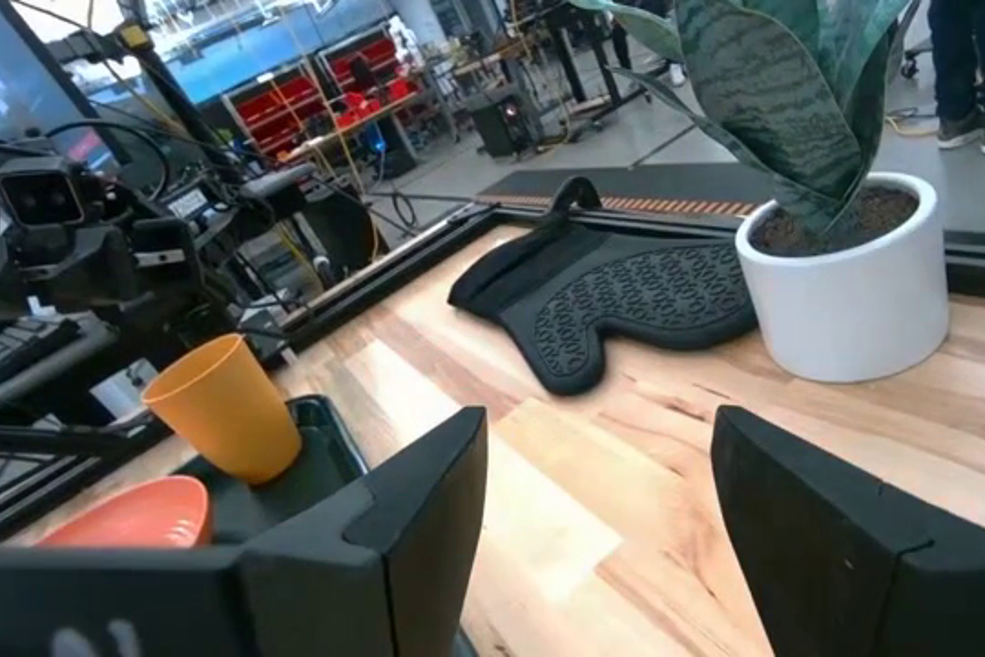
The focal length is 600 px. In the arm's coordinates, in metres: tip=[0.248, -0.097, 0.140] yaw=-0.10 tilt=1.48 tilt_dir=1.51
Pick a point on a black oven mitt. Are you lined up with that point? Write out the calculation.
Black oven mitt: pixel (579, 283)
Going straight down, the gripper lands: below the image
Gap right in the image ≈ -0.034 m
Gap up in the image ≈ 0.378 m
Image right, in the arm's axes = (cos(yaw), sin(yaw)) = (cos(-0.10), sin(-0.10)) = (0.995, -0.100)
Image up, in the arm's axes = (-sin(yaw), cos(yaw)) = (0.100, 0.995)
Move = gap right · image right + gap up · image up = -0.034 · (0.995, -0.100) + 0.378 · (0.100, 0.995) = (0.004, 0.380) m
Goal = tip + move = (0.248, -0.097) + (0.004, 0.380) = (0.252, 0.283) m
Length of the move = √(0.004² + 0.380²) = 0.380 m
Lined up (within 0.02 m)? 0.380 ≥ 0.02, so no
